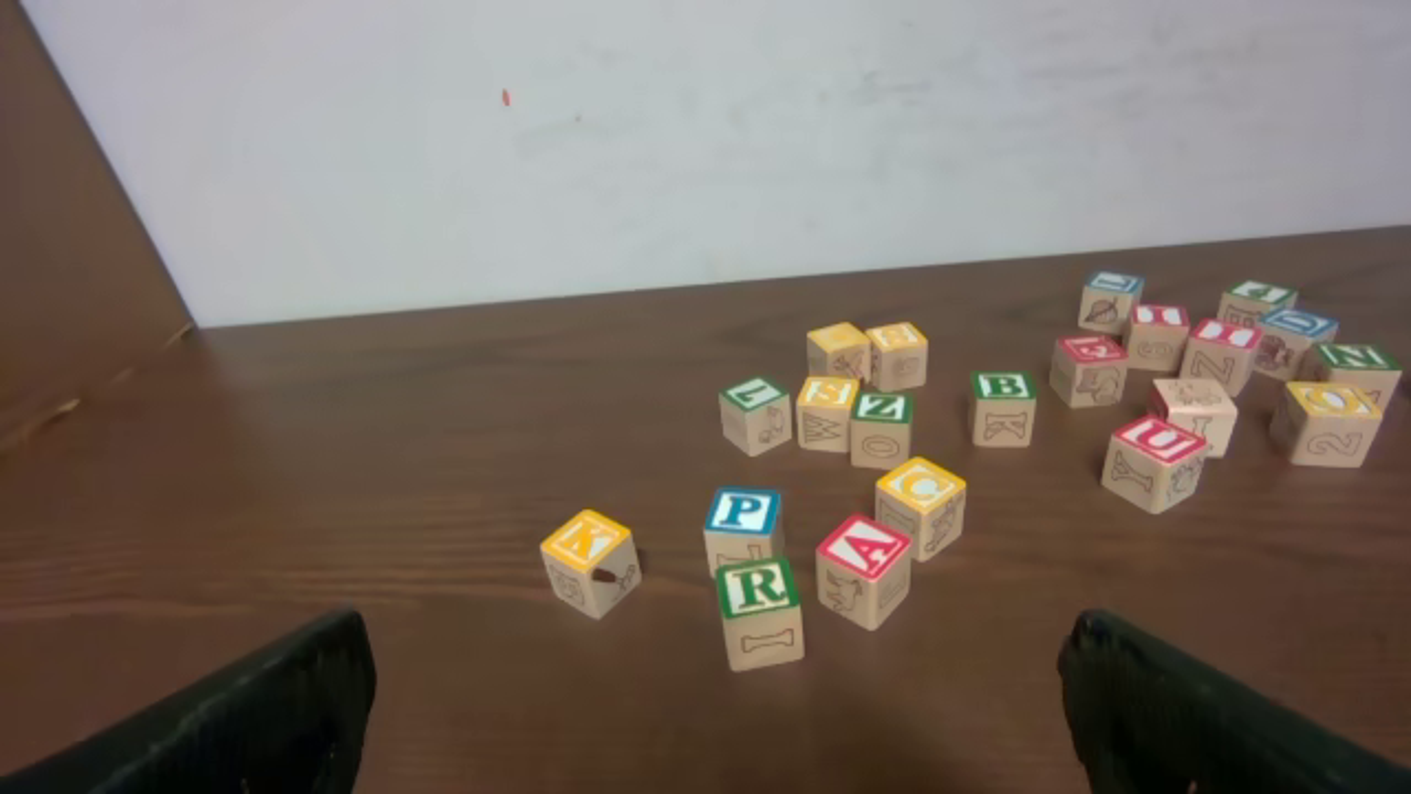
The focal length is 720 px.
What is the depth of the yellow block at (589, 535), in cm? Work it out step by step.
True size: about 2.8 cm
Edges: (560, 560), (609, 519)
Size in pixels = sqrt((609 - 560)^2 + (560 - 519)^2) = 64 px
Distance = focal length * true size / size in pixels = 720 * 2.8 / 64 = 31.5 cm
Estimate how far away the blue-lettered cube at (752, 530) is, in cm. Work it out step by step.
True size: about 3.3 cm
Edges: (704, 530), (781, 530)
Size in pixels = 781 - 704 = 77 px
Distance = focal length * true size / size in pixels = 720 * 3.3 / 77 = 30.9 cm
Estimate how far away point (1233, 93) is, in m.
0.523
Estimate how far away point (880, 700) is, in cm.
26.5
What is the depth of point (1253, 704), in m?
0.067
